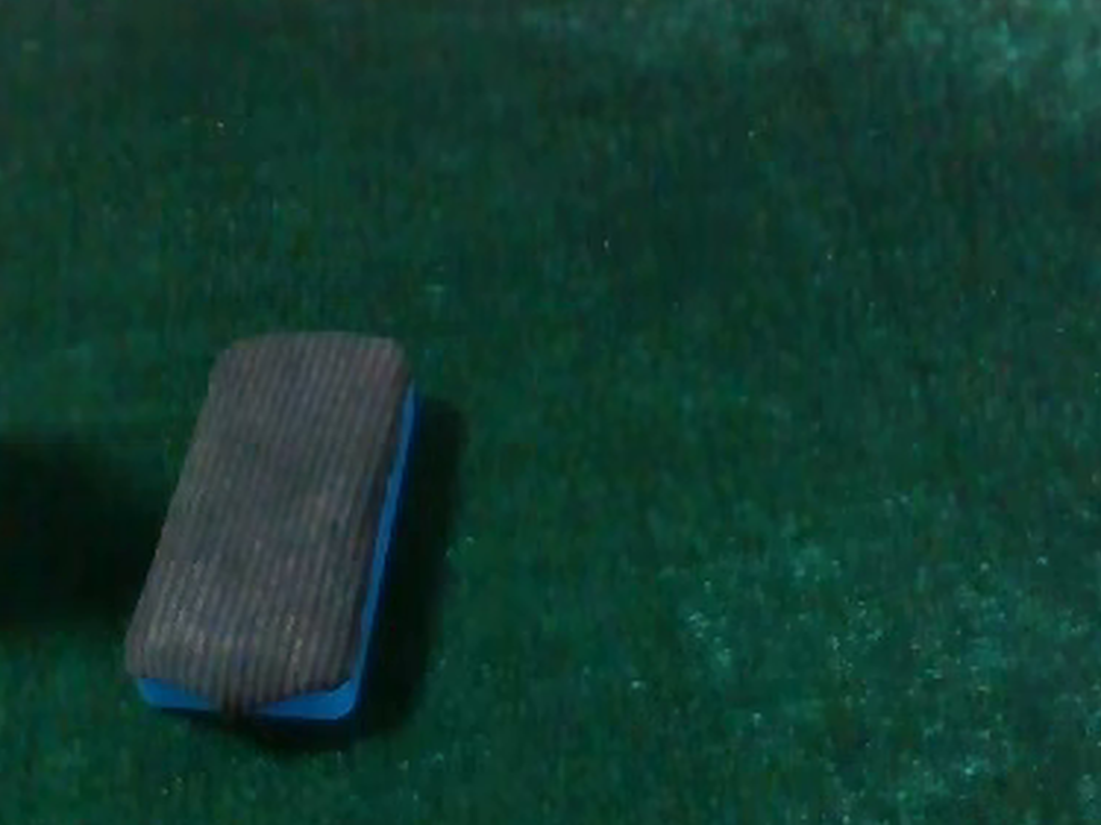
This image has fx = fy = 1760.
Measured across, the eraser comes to 2 inches.
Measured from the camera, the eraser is 17 inches away.
